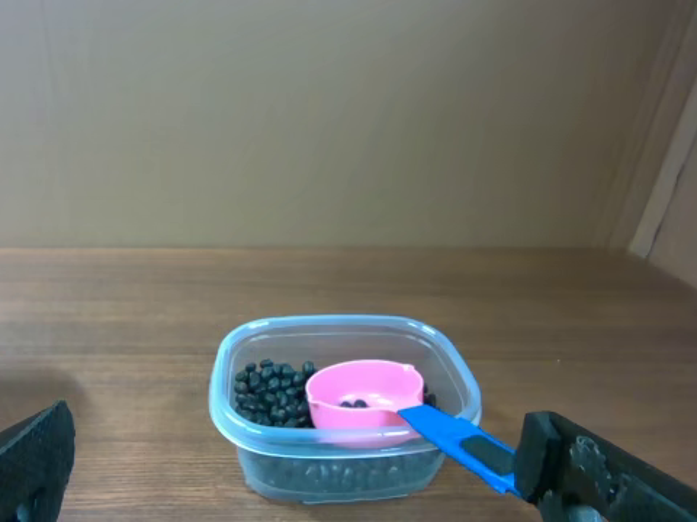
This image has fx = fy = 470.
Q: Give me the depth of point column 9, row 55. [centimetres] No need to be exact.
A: 48 cm
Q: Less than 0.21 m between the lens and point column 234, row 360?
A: no
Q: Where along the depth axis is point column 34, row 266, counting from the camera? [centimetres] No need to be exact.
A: 52 cm
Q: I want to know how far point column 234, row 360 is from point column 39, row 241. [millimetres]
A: 427 mm
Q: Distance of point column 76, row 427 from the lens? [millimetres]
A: 320 mm
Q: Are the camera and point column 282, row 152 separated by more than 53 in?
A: no
